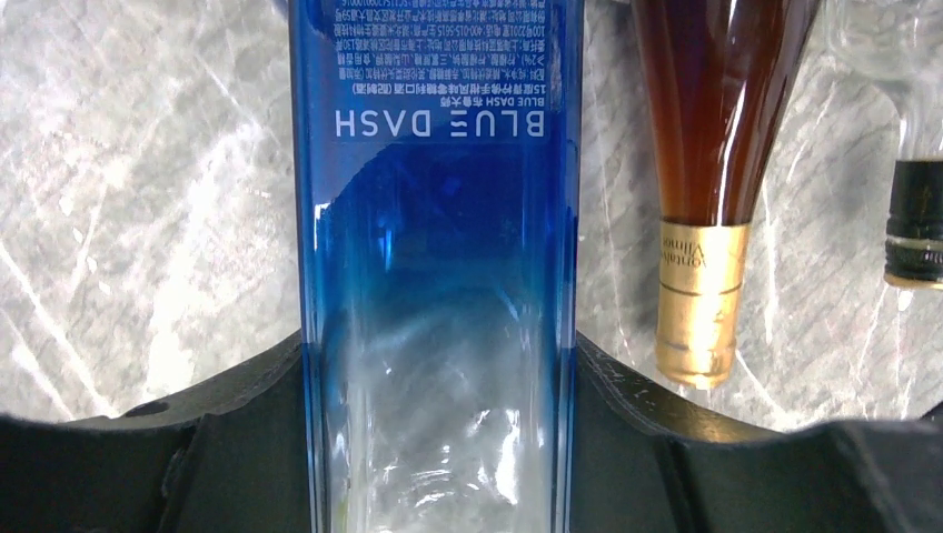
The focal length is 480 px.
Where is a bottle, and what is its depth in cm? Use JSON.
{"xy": [437, 80], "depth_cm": 9.2}
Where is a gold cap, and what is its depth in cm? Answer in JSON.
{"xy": [702, 250], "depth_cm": 16.4}
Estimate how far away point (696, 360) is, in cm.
17.7
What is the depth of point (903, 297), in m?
0.243
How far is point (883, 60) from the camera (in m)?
0.169
